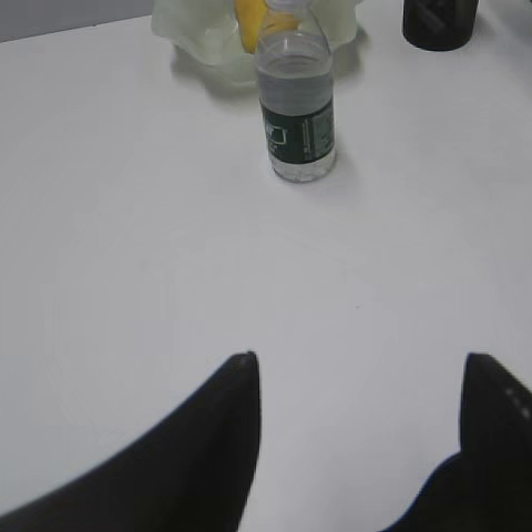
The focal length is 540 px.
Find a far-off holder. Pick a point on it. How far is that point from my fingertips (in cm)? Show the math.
Where the fingertips would meet: at (359, 407), depth ≈ 12.0 cm
Far-off holder: at (438, 22), depth ≈ 56.7 cm
Ahead = object depth − fingertip depth = 56.7 − 12.0 = 44.7 cm
Right of the fingertips ≈ 9.2 cm
Down from the fingertips ≈ -26.6 cm
Straight-line distance = √(ahead² + right² + down²) = √(44.7² + 9.2² + (-26.6)²) = 52.8 cm
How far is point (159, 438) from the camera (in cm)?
8.3
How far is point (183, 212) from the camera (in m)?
0.454
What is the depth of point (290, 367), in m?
0.370
